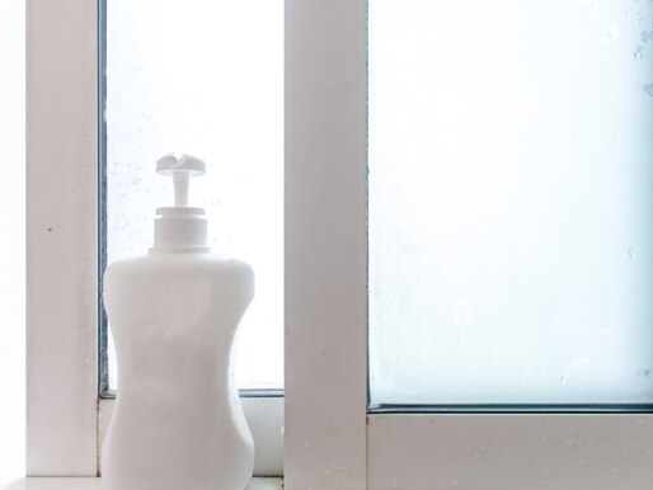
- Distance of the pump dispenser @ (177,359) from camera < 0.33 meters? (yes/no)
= no
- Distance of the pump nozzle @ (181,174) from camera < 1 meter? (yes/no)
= yes
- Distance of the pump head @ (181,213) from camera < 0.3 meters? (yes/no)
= no
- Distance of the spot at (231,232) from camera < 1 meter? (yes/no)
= yes
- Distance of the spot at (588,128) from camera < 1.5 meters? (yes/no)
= yes
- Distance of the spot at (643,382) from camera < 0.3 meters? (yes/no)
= no
